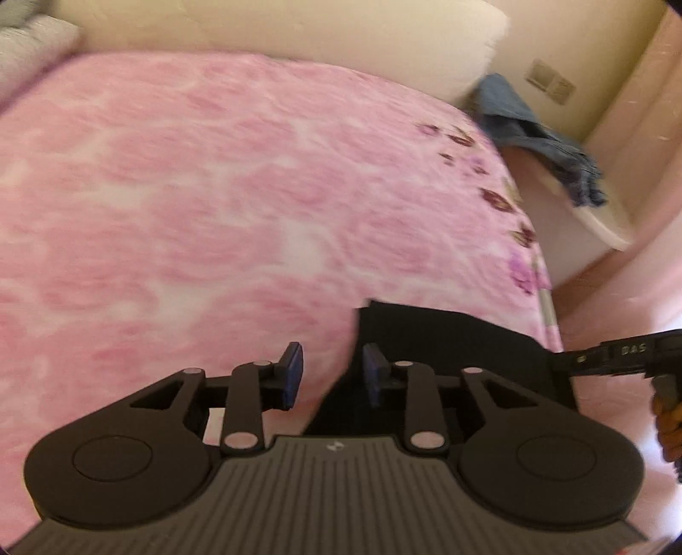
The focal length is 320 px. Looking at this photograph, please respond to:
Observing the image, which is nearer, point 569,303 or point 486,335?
point 486,335

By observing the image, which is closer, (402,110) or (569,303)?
(402,110)

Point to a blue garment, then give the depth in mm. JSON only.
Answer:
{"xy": [541, 136], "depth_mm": 496}

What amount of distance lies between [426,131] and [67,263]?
49.6cm

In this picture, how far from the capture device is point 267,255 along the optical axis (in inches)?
10.56

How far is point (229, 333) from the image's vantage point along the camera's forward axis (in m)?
0.223

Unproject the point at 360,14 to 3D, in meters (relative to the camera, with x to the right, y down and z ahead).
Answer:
(0.043, -0.490, 0.467)

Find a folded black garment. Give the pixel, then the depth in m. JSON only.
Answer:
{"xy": [448, 341], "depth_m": 0.220}

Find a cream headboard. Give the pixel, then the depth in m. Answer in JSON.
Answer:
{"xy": [298, 33], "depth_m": 0.486}

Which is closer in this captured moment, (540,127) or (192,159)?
(192,159)

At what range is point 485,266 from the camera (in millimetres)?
309

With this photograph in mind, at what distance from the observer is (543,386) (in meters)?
0.229

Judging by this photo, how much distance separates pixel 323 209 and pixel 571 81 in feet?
3.325

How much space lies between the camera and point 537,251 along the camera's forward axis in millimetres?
351

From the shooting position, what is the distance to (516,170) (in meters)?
0.582

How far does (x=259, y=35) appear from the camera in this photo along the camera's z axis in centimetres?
48.2

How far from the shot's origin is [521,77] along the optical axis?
718 mm

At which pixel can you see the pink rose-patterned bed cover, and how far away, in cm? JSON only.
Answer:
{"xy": [212, 192], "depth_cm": 30.0}

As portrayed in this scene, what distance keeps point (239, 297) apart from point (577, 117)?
3.408 ft

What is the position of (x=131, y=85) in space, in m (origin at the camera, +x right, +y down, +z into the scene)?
(-0.363, -0.327, 0.405)

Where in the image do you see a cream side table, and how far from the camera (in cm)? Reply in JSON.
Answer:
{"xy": [588, 222], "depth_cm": 49.9}

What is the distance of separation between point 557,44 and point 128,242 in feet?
3.690
